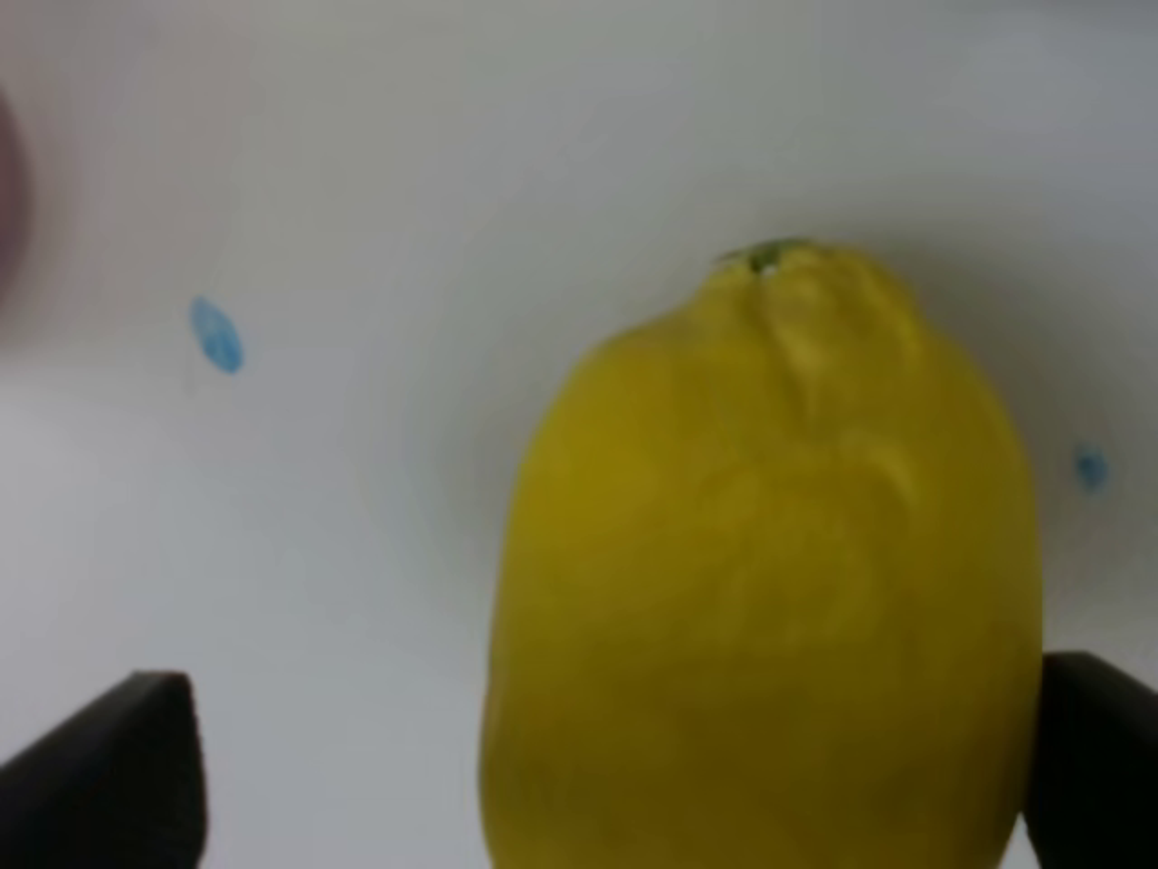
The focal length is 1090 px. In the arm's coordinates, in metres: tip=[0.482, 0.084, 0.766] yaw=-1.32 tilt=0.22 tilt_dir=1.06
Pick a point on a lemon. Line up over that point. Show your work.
Lemon: pixel (768, 598)
Spot straight below the gripper: (621, 722)
Gap right in the picture: about 0.015 m
Gap up in the picture: about 0.019 m
Picture right, in the arm's axes = (cos(yaw), sin(yaw)) = (cos(-1.32), sin(-1.32)) = (0.248, -0.969)
Picture up, in the arm's axes = (-sin(yaw), cos(yaw)) = (0.969, 0.248)
Move = gap right * picture right + gap up * picture up = 0.015 * (0.248, -0.969) + 0.019 * (0.969, 0.248) = (0.022, -0.010) m
New position = tip + move = (0.482, 0.084) + (0.022, -0.010) = (0.504, 0.074) m
Length of the move = sqrt(0.022^2 + (-0.010)^2) = 0.024 m
Already lined up (within 0.02 m)? 0.024 >= 0.02, so no
